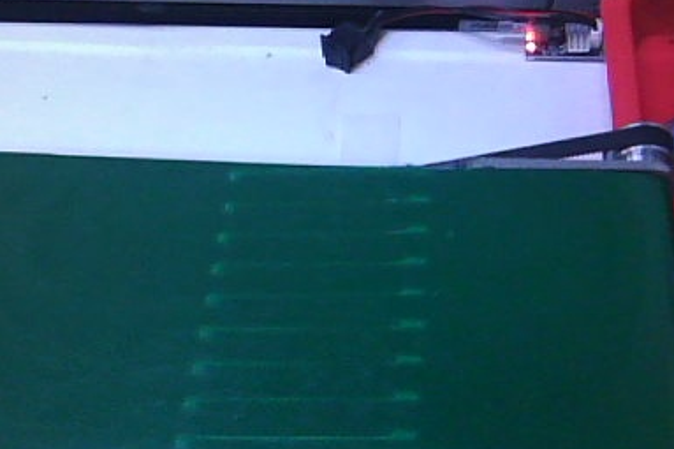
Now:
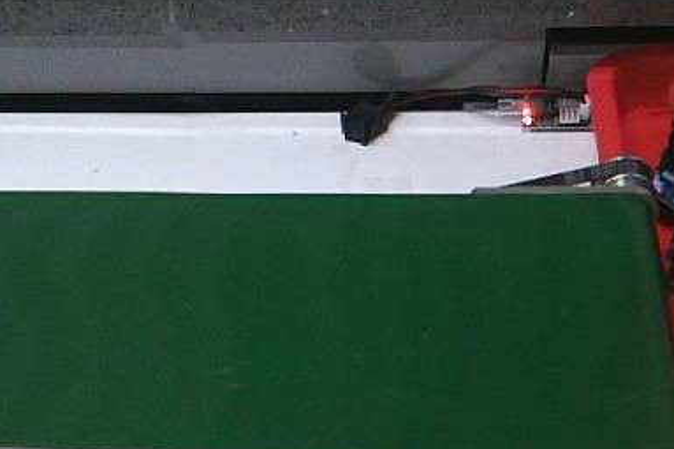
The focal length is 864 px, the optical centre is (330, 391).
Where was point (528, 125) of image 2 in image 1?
[532, 53]
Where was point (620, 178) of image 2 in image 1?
[636, 150]
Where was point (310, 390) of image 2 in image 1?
[289, 412]
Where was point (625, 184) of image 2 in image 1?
[642, 157]
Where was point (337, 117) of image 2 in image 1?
[316, 36]
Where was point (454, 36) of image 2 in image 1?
out of view
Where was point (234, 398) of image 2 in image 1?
[205, 421]
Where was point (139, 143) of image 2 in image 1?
[94, 64]
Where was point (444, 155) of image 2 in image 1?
[436, 88]
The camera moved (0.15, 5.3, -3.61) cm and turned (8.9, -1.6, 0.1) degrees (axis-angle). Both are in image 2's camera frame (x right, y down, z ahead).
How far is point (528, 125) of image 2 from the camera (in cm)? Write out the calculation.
Same point in image 1: (532, 53)
Lens distortion: small
With the camera's turn undone = (532, 53) rotated by (-8.9, 1.6, -0.1) degrees = (547, 198)
Disparity in y = 198 - 125 = 73 px
Pixels from centre = 198 - 391 = -193 px
Depth = (focal length × move down - pixels from centre × move ahead) / disparity = (864 × 5.3 - (-193) × (-3.61)) / 73 = (4579.2 - 696.73) / 73 = 3882.47 / 73 = 53.2 cm
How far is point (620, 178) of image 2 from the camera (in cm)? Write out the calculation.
Same point in image 1: (636, 150)
Lens distortion: small
With the camera's turn undone = (636, 150) rotated by (-8.9, 1.6, -0.1) degrees = (653, 288)
Disparity in y = 288 - 178 = 110 px
Pixels from centre = 288 - 391 = -103 px
Depth = (focal length × move down - pixels from centre × move ahead) / disparity = (864 × 5.3 - (-103) × (-3.61)) / 110 = (4579.2 - 371.83) / 110 = 4207.37 / 110 = 38.2 cm
